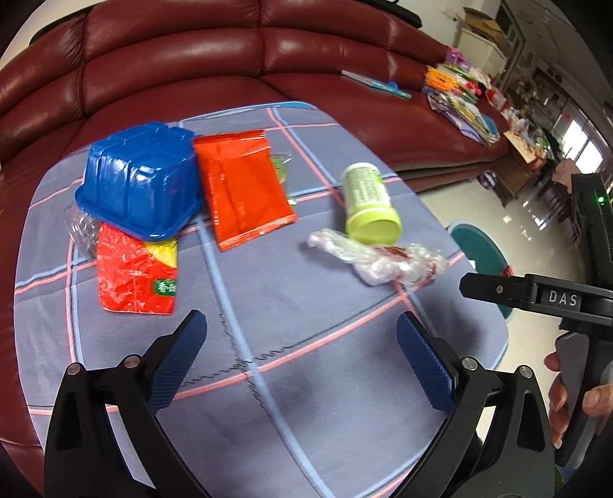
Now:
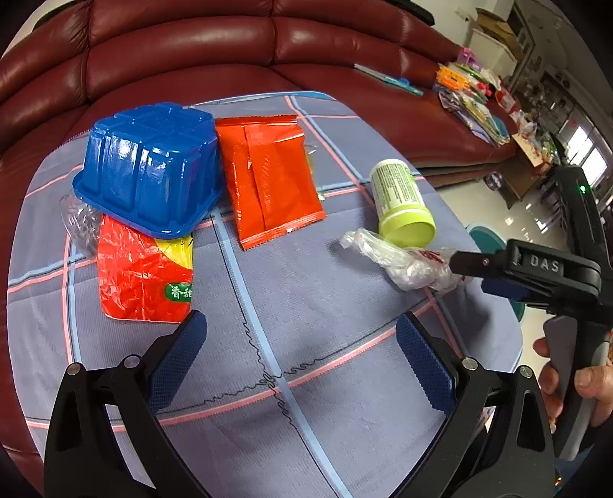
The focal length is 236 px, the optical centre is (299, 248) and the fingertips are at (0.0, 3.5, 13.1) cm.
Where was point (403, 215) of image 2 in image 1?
[366, 213]
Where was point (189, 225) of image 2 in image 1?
[173, 230]
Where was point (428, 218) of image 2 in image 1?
[392, 215]
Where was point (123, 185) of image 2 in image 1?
[118, 197]
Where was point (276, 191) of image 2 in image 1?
[248, 198]
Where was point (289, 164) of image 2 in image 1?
[259, 174]
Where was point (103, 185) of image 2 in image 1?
[101, 198]
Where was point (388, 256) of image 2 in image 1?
[352, 253]
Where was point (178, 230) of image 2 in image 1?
[163, 234]
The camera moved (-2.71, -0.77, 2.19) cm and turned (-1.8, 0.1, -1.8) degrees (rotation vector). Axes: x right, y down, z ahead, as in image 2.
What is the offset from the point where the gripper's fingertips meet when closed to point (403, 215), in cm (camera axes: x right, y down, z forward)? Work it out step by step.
Match in image 1: (366, 213)
Lens distortion: too large to triangulate
Depth by eye ≈ 18.8 cm
Right of the camera ≈ 8.9 cm
Down from the camera ≈ -2.9 cm
Offset = (right, down, depth) − fingertips = (8.9, -2.9, 18.8) − (0.0, 3.5, 13.1) = (8.9, -6.4, 5.7) cm
Between the fingers? no
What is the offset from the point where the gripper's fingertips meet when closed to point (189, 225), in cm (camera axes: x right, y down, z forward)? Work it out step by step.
Match in image 1: (173, 230)
Lens distortion: too large to triangulate
Depth by eye ≈ 15.0 cm
Right of the camera ≈ -7.6 cm
Down from the camera ≈ -1.6 cm
Offset = (right, down, depth) − fingertips = (-7.6, -1.6, 15.0) − (0.0, 3.5, 13.1) = (-7.6, -5.1, 1.9) cm
Between the fingers? no
